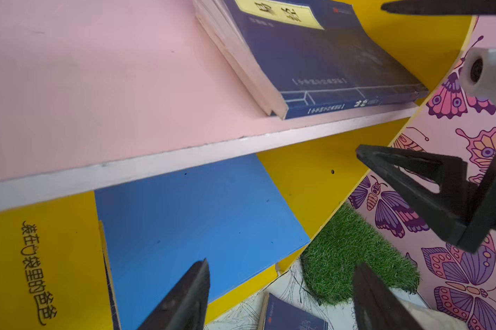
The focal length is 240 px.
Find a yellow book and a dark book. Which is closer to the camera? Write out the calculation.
Yellow book: at (32, 292), depth: about 18.7 cm
Dark book: at (294, 43), depth: about 16.5 cm
Comparison: 16.5 < 18.7
Closer: dark book
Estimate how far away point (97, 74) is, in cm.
10.9
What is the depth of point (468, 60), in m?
0.204
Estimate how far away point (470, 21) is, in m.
0.199
